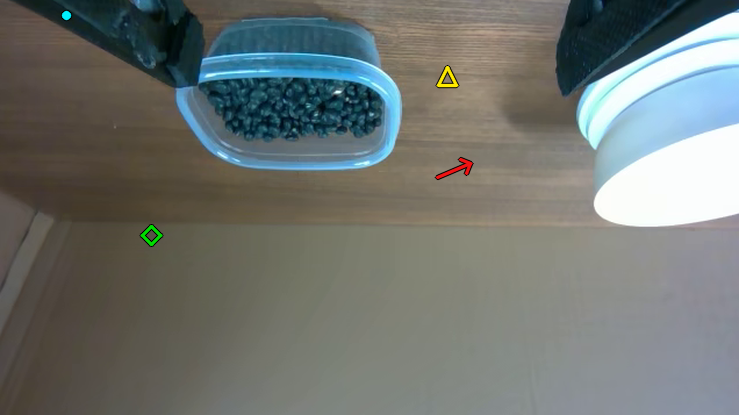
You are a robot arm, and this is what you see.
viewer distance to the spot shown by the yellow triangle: 340 mm
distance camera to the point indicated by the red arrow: 465 mm
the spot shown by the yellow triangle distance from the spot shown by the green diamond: 560 mm
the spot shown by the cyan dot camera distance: 61 mm
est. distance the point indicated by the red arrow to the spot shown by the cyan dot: 439 mm
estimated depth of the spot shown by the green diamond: 641 mm
